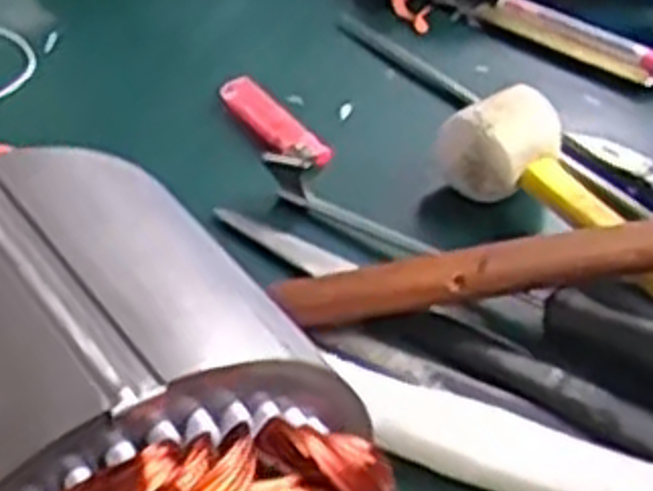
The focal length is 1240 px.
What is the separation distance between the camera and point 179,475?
0.296 meters

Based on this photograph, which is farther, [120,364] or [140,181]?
[140,181]

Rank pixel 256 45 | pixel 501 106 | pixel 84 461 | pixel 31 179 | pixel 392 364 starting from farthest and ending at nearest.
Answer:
pixel 256 45 > pixel 501 106 > pixel 392 364 > pixel 31 179 > pixel 84 461

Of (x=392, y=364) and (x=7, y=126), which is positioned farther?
(x=7, y=126)

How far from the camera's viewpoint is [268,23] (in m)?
0.763

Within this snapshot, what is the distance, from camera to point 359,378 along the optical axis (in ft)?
1.764

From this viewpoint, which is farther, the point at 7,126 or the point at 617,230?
the point at 7,126

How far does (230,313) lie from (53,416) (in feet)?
0.195

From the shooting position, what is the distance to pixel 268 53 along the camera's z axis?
735 millimetres

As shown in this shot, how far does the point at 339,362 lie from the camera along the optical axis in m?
0.541

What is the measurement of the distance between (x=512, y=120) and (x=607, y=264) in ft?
0.315

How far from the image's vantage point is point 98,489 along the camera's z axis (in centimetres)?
29.2

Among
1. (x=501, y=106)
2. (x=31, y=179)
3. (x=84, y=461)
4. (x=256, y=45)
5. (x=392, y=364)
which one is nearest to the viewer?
(x=84, y=461)

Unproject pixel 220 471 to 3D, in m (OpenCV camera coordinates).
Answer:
(-0.025, 0.053, 0.302)

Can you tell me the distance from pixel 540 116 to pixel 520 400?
0.161 meters

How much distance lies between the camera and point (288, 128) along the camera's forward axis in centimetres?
67.1

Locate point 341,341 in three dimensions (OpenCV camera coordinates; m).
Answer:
(0.007, 0.043, 0.568)

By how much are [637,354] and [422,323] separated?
0.100m

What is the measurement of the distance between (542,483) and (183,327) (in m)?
0.239

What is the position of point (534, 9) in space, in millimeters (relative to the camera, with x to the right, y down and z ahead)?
(131, -149, 770)

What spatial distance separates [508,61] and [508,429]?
29.2cm

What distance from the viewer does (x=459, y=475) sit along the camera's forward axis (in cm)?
51.3

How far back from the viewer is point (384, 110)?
27.81 inches
